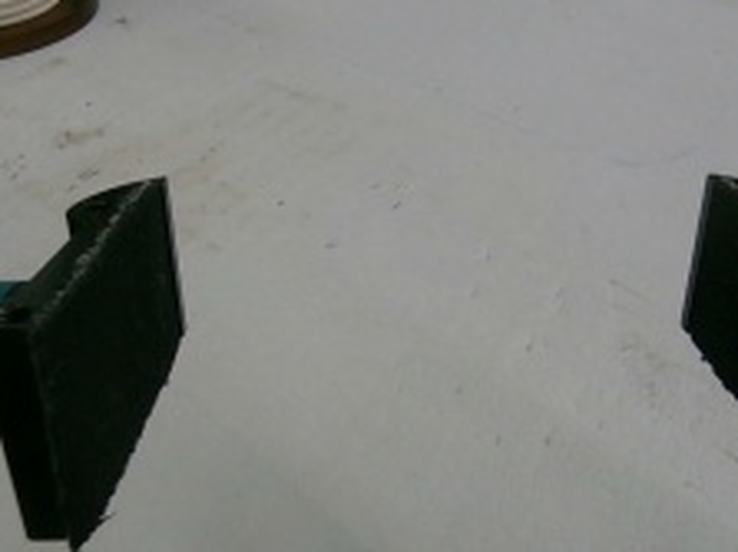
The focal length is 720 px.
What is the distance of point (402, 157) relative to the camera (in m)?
0.30

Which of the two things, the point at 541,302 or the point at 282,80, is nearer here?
the point at 541,302

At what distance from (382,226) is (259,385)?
0.08m

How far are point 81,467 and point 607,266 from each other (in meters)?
0.21

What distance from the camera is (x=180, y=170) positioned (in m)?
0.29

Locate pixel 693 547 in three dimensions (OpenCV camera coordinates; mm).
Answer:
(80, 67, 178)

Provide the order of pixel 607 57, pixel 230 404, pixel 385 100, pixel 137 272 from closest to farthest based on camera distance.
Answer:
pixel 137 272
pixel 230 404
pixel 385 100
pixel 607 57

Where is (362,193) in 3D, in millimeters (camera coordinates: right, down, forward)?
(-2, -32, 281)

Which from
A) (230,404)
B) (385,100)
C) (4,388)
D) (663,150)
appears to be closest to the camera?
(4,388)

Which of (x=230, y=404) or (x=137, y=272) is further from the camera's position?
(x=230, y=404)

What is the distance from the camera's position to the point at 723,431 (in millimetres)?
201

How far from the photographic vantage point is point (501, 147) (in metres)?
0.30

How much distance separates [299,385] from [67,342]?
0.14 m

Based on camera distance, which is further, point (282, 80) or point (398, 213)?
point (282, 80)

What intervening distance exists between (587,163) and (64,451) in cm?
25.7

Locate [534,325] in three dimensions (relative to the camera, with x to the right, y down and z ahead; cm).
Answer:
(5.3, 1.6, 23.0)

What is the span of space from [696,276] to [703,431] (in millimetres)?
106

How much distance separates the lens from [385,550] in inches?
7.07

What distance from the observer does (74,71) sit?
0.36 metres

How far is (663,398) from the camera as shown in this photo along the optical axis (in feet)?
0.69

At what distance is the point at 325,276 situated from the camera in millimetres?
249

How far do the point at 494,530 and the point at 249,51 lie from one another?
10.86 inches

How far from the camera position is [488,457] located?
0.647ft
